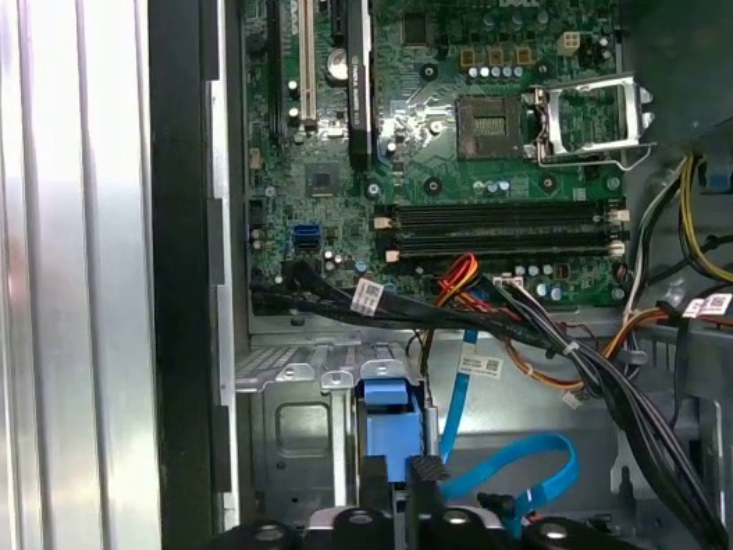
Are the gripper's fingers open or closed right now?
Nearly closed, with a small gap

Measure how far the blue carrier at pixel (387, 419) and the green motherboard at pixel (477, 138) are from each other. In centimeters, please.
21.3

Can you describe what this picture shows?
It shows the inside of an opened desktop computer case, with a green circuit board at the top, bundles of cables, a blue plastic part and blue straps below, and a dark gripper at the bottom edge.

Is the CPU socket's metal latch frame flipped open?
Yes, the metal frame is swung open to the side of the socket.

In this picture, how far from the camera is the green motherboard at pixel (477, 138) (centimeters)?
35.9

